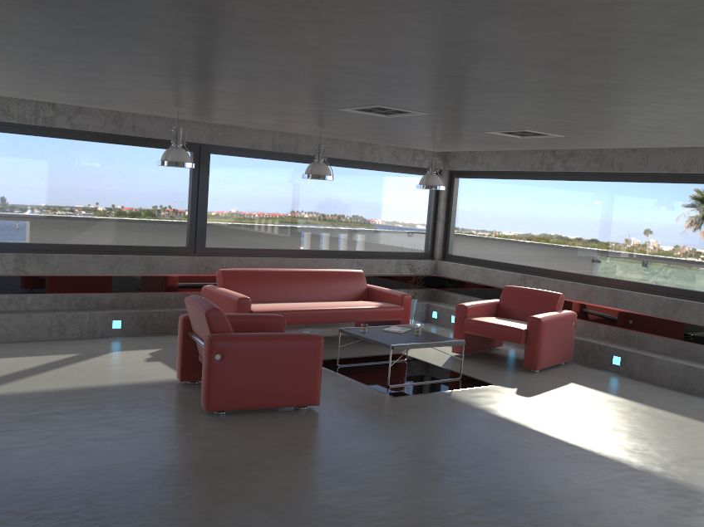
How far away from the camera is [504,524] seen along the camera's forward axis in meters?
4.40

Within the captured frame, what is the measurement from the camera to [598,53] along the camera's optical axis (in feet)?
11.7

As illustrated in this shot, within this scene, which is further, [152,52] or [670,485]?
[670,485]

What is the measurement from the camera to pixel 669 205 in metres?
9.10

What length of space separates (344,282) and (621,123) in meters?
4.90

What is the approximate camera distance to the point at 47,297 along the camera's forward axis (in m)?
8.73

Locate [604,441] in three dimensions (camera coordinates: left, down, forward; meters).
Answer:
(-2.12, 1.49, 6.21)

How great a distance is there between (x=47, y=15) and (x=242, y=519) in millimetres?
2862

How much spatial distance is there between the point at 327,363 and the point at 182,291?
253cm

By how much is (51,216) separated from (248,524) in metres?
5.93

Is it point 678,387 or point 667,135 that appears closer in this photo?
point 667,135

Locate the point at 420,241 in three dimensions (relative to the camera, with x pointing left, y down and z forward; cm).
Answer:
(-112, -37, 1218)

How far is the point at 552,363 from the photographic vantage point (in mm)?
8869

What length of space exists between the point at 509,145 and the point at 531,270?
8.35ft

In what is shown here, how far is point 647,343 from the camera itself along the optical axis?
9.10 m

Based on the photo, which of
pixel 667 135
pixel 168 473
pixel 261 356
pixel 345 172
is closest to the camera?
pixel 168 473

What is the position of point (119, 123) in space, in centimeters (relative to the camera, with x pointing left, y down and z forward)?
(285, -172, 899)

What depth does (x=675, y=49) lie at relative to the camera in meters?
3.38

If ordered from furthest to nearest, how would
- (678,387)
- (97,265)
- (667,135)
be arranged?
(97,265), (678,387), (667,135)

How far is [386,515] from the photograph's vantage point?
438 centimetres

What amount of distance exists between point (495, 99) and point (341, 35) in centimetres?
201

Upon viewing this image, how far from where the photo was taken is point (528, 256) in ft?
35.8

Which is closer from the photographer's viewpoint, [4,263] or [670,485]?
[670,485]
